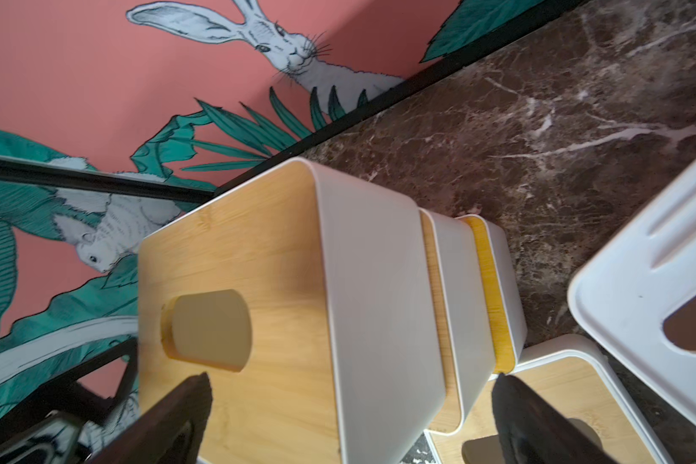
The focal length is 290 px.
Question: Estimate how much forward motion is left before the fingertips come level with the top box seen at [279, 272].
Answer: 1.4 in

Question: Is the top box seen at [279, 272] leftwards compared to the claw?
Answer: yes

